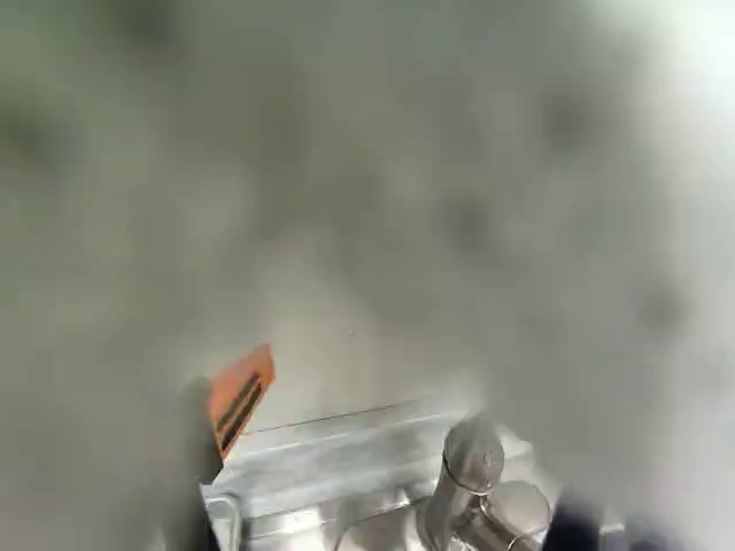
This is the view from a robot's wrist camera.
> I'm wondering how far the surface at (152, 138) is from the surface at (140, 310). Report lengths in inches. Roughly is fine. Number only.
5
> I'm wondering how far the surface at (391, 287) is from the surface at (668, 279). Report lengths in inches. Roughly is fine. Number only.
14
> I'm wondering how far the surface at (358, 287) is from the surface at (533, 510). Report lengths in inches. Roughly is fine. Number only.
14
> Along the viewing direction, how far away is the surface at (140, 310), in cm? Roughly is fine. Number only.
21
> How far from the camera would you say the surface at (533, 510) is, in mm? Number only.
331
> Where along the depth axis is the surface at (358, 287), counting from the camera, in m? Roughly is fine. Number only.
0.24
